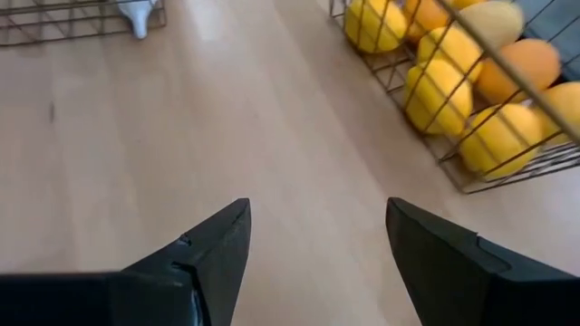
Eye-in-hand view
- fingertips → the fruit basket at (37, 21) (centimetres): 37.2
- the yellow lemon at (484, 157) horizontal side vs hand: right
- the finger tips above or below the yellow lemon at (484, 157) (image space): below
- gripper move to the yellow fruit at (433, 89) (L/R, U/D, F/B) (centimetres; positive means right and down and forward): (+11.4, -2.6, +16.7)
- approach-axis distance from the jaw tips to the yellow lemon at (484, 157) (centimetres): 13.8
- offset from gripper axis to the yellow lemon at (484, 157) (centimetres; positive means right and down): (+15.3, +2.6)
